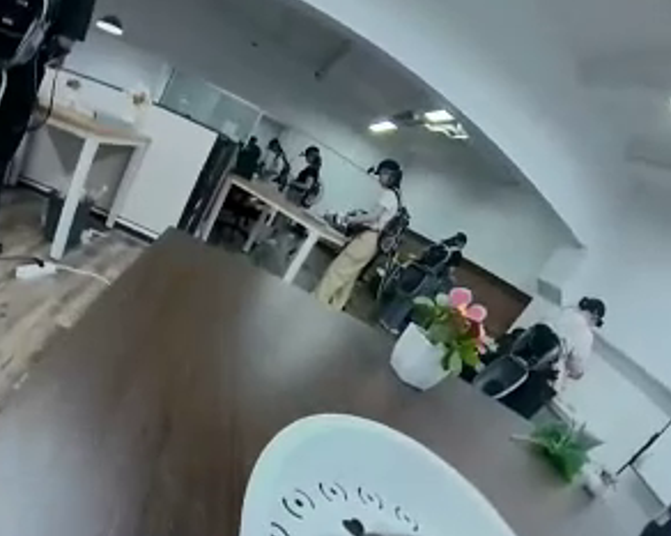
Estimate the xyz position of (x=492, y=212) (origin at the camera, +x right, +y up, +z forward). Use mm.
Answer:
(2176, 817, 4965)

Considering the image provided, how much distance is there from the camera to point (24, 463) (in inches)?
3.65

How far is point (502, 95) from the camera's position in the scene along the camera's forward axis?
2.844 metres

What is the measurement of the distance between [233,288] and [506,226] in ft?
16.036

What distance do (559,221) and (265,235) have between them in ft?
11.252

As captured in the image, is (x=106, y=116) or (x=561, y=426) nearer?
(x=561, y=426)

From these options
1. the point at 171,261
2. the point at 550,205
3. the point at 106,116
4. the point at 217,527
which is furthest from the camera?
the point at 550,205

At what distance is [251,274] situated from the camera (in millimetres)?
517

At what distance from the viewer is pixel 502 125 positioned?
9.541 ft

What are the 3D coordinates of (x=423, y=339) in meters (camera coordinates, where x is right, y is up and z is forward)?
(0.119, -0.091, 0.464)

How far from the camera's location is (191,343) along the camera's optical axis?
0.846ft

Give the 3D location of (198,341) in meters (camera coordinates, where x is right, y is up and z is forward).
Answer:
(-0.112, -0.058, 0.268)

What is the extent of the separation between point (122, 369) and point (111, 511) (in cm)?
10.0

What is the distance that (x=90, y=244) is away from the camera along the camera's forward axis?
1891 mm

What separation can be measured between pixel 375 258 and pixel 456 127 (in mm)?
2492

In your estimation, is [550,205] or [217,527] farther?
[550,205]

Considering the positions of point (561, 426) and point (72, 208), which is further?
point (72, 208)

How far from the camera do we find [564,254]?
3664 millimetres

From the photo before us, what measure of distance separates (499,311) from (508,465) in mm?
4002

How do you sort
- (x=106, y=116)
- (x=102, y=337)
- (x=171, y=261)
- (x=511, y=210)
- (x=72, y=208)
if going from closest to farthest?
1. (x=102, y=337)
2. (x=171, y=261)
3. (x=72, y=208)
4. (x=106, y=116)
5. (x=511, y=210)

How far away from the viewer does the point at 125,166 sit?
7.443 feet

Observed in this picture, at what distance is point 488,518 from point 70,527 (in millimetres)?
248

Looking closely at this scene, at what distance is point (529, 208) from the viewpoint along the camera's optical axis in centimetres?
450.1
